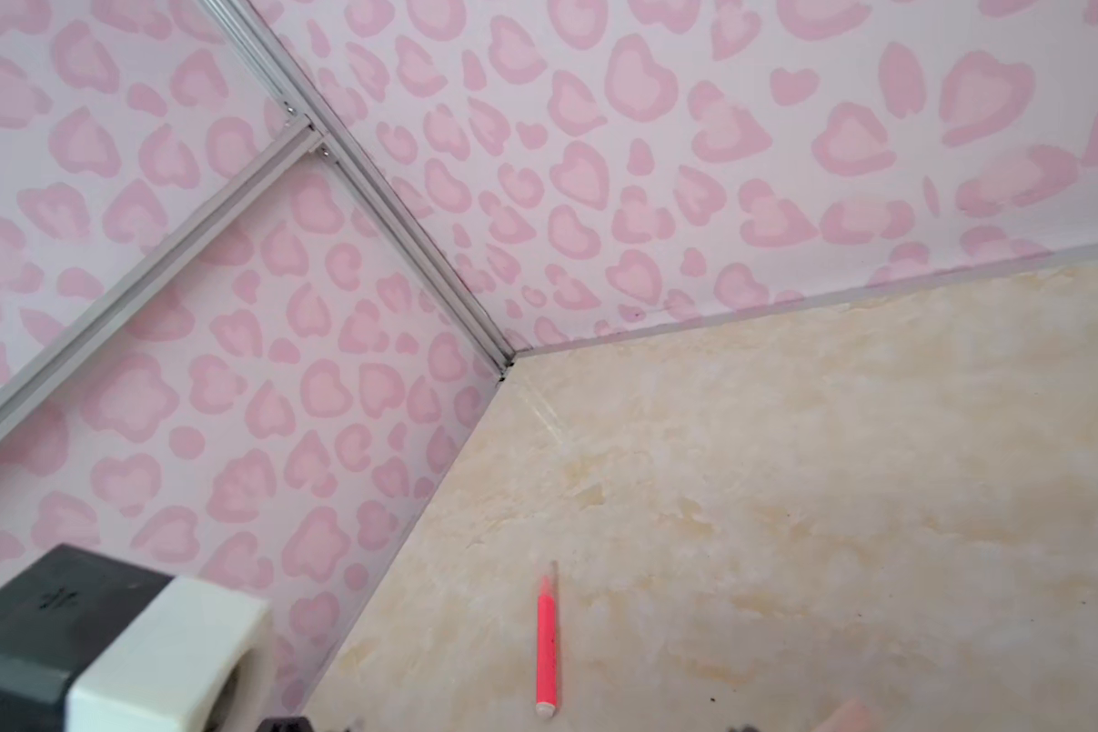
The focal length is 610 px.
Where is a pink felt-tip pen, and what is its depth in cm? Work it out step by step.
Position in the image: (545, 598)
Edges: (546, 717), (549, 572)
Span in the image = √((549 − 546)² + (717 − 572)²) = 145 px
True span ≈ 12.2 cm
Depth = focal length × true span ÷ span in the image = 610 × 12.2 ÷ 145 = 51.3 cm
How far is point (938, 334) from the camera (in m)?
0.486
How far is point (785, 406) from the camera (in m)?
0.533
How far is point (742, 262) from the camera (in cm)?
64.2
